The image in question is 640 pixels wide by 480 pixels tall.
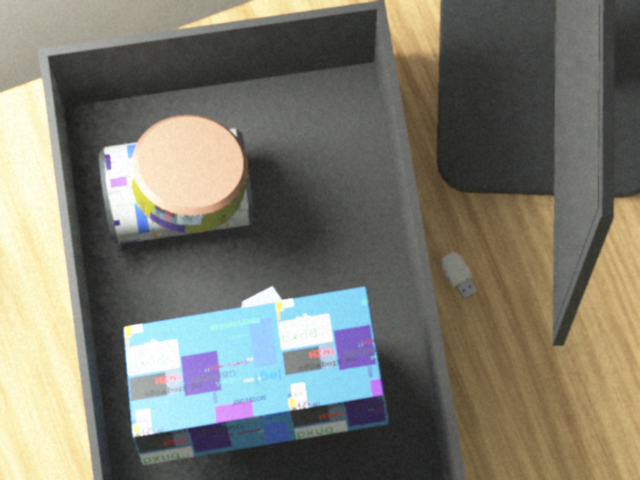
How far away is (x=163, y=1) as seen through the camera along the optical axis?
240.8 centimetres

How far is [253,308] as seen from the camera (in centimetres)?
181.0

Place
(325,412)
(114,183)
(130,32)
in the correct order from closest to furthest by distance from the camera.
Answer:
(325,412), (114,183), (130,32)

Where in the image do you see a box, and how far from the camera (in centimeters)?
(254,376), 177.3 centimeters

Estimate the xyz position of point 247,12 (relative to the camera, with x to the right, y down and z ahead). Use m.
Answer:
(-0.058, -0.181, 1.993)

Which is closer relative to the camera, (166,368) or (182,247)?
(166,368)

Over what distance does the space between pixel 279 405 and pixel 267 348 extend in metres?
0.051

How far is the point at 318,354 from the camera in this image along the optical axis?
5.832ft

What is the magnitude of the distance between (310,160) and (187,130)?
5.63 inches

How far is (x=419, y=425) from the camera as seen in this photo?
74.73 inches

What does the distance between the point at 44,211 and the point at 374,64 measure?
0.284m

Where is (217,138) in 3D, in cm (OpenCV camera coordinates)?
(-7.5, -7.5, 184.6)

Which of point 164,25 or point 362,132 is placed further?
point 164,25

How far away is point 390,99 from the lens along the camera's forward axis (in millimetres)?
1868

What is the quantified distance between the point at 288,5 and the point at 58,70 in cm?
21.0

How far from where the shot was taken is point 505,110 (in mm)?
1959

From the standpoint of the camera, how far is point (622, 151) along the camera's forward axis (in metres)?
1.950

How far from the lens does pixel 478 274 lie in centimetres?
193.4
